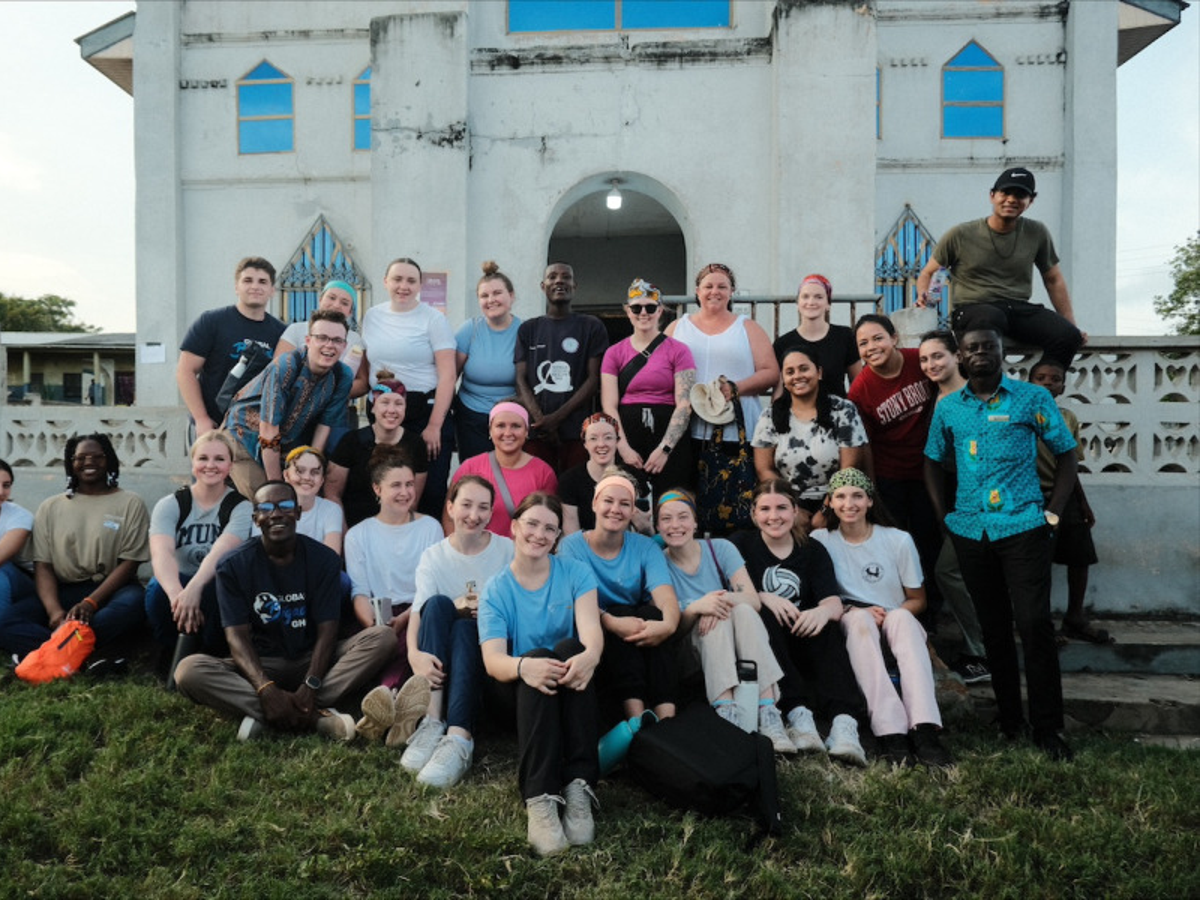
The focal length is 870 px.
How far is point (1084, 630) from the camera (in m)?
5.340
